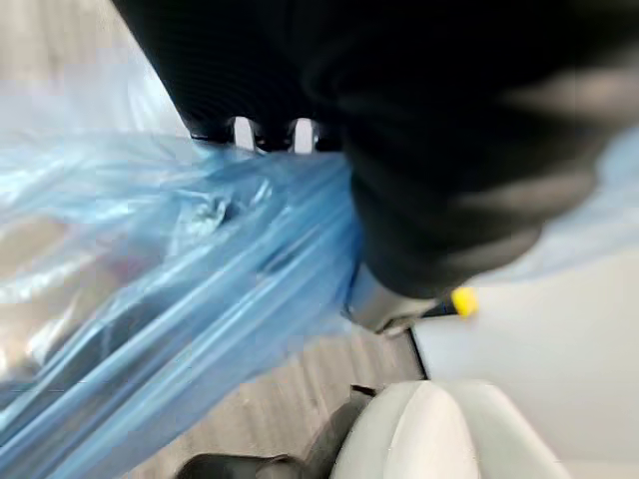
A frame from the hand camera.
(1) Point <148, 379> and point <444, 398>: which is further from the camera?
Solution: Farther: point <444, 398>
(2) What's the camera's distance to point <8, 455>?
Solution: Looks like 69 millimetres.
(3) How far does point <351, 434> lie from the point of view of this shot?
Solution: 858 millimetres from the camera.
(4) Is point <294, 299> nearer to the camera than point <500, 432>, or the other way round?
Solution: Point <294, 299>, I think.
